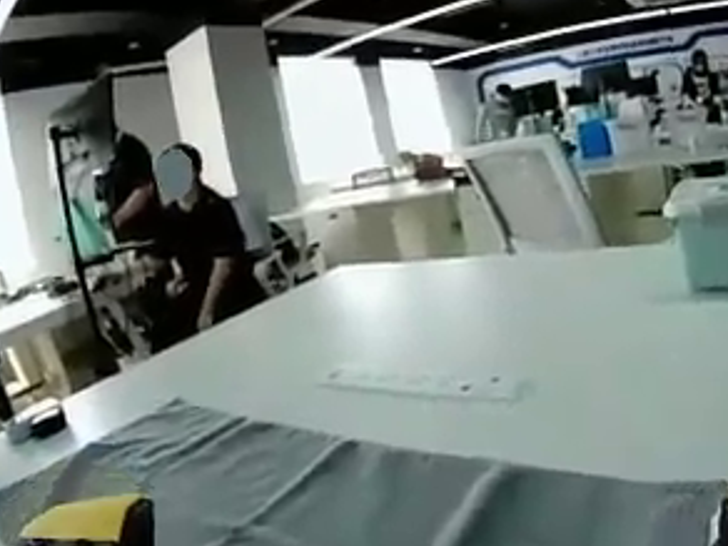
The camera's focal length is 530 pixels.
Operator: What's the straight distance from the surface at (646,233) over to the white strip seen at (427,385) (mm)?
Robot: 3926
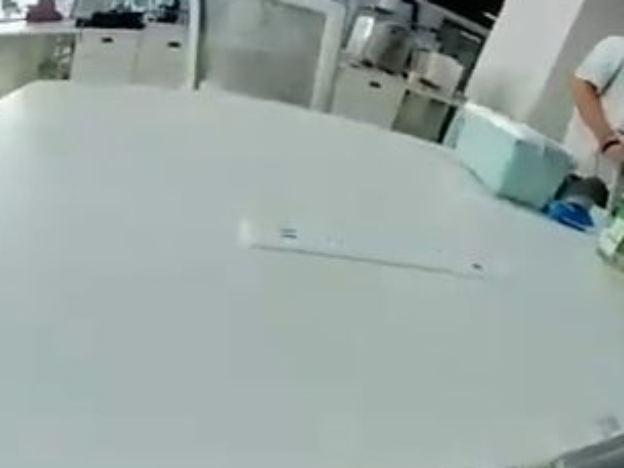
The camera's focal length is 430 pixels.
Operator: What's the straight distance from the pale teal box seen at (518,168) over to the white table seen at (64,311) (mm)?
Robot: 725
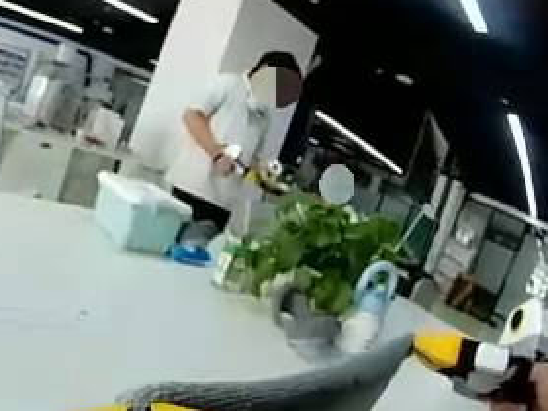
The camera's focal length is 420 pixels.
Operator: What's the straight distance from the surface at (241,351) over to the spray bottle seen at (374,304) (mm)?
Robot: 338
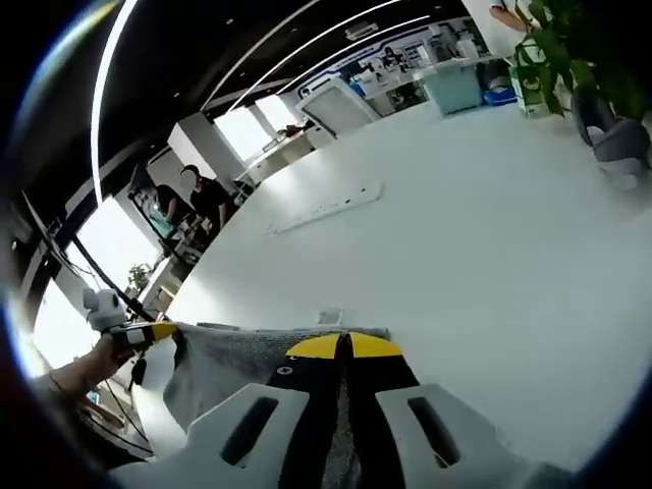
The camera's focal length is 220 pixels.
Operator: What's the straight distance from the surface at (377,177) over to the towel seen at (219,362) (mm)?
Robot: 378
